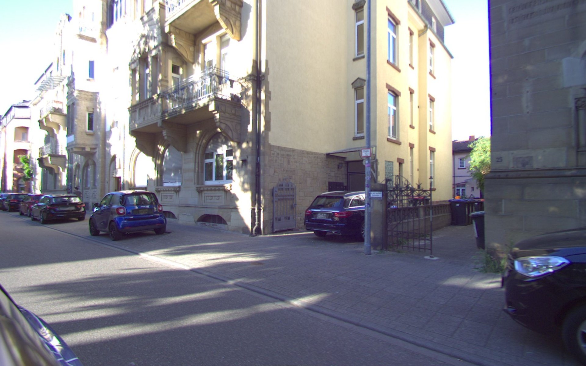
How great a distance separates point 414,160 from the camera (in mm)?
18395

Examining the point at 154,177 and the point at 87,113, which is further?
the point at 87,113

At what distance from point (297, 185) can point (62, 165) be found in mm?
24459

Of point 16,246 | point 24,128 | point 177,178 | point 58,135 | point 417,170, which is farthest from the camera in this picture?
point 24,128

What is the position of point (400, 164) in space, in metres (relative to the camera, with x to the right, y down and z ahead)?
(5.71, -0.88, 15.55)

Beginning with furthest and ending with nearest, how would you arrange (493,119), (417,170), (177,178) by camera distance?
(417,170)
(177,178)
(493,119)

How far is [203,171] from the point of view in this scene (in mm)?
12573

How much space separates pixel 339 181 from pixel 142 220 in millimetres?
8414

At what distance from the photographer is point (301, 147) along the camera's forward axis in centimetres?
1179

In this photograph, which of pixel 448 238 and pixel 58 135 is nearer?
pixel 448 238

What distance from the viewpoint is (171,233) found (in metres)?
10.7

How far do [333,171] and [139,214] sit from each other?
801 centimetres

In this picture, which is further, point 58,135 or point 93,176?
point 58,135

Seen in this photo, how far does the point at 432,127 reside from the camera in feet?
65.7

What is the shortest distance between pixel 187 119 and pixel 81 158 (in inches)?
650

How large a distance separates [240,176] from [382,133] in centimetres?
708

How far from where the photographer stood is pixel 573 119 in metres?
5.11

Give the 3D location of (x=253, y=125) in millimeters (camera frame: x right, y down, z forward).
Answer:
(-1197, -1854, 10356)

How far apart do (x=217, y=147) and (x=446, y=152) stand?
17.3 metres

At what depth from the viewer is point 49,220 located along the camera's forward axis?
48.5 ft

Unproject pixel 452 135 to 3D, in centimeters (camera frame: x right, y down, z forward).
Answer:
(1245, -343, 2316)

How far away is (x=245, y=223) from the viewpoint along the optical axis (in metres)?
10.2

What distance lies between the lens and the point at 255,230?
1007 centimetres
